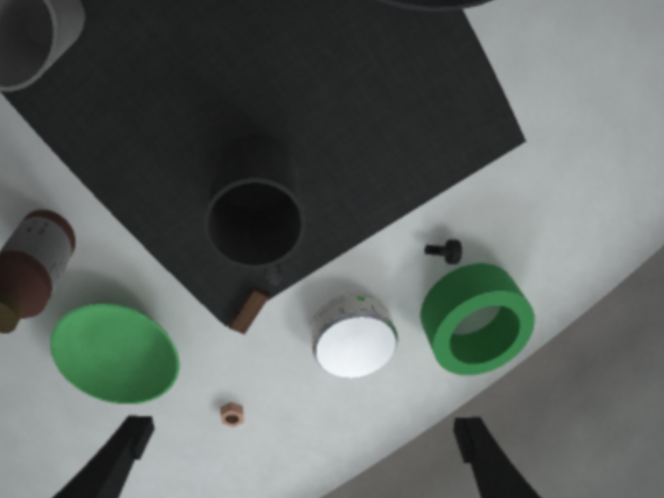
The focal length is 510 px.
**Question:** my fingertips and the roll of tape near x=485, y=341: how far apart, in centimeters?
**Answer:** Approximately 42.3 cm.

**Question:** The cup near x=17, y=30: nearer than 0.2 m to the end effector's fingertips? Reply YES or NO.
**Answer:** NO

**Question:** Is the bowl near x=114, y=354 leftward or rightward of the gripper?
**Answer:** That's left.

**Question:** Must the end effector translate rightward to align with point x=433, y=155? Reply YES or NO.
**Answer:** YES

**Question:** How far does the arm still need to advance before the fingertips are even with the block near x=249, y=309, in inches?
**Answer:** Still 12.5 in.

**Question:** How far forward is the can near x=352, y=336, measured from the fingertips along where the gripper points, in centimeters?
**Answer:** Roughly 31.1 cm.

